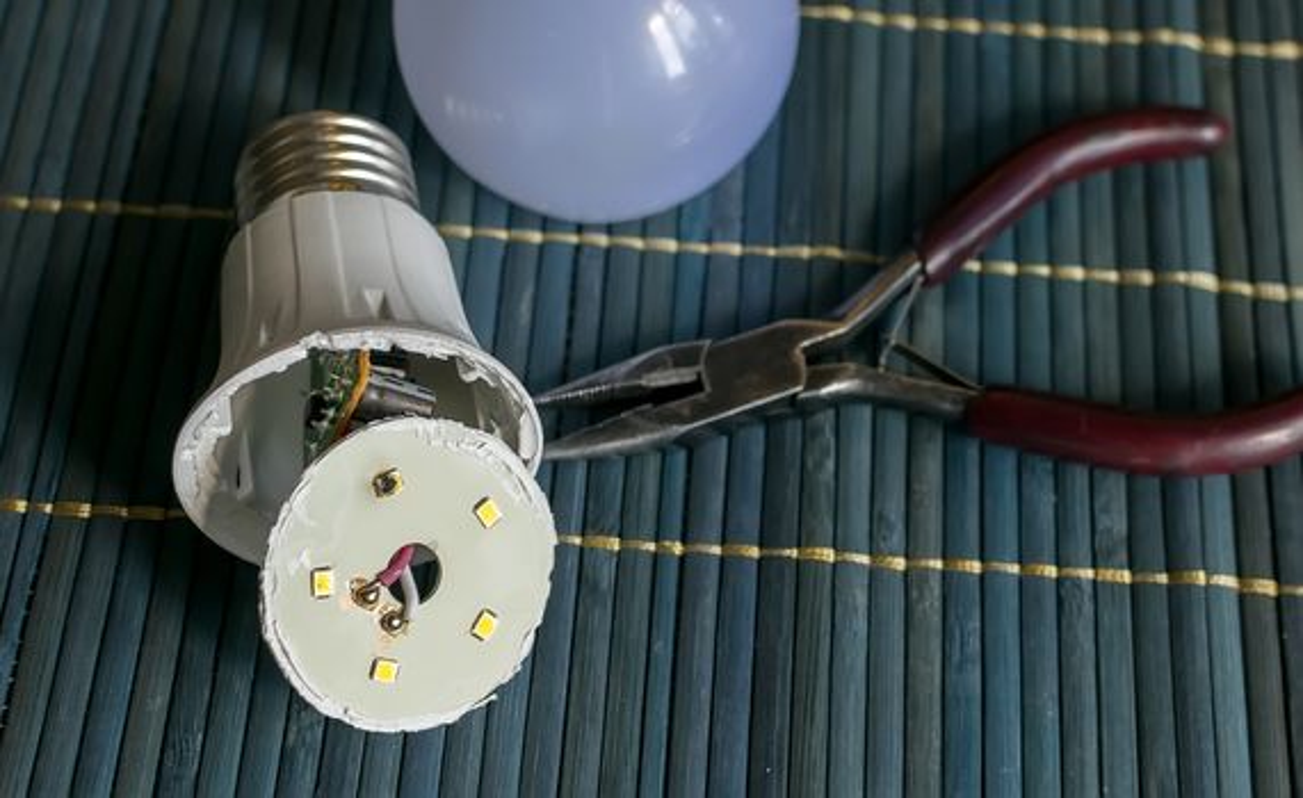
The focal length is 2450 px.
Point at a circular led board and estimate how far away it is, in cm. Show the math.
Location: (363, 541)
Opposite edges: (334, 717), (480, 432)
Size in pixels = √((480 - 334)² + (717 - 432)²) = 320 px
True size ≈ 4.5 cm
Distance from the camera = focal length × true size / size in pixels = 2450 × 4.5 / 320 = 34.5 cm
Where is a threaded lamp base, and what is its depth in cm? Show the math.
Location: (322, 160)
Opposite edges: (236, 169), (407, 153)
Size in pixels = √((407 - 236)² + (169 - 153)²) = 172 px
True size ≈ 2.6 cm
Distance from the camera = focal length × true size / size in pixels = 2450 × 2.6 / 172 = 37.0 cm
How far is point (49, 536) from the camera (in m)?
0.374
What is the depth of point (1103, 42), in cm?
41.5
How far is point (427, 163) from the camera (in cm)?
40.0
